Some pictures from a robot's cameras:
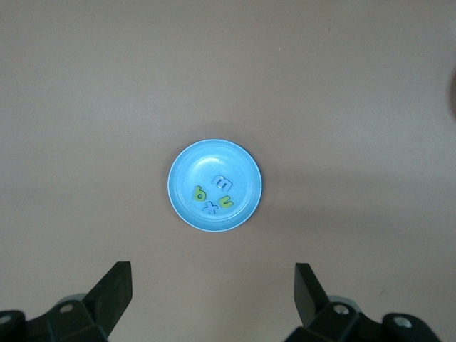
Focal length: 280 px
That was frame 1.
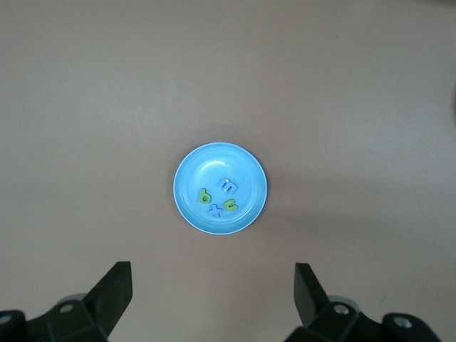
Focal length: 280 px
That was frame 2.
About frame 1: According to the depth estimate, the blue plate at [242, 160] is sixty centimetres from the camera.
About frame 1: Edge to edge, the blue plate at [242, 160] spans twenty centimetres.
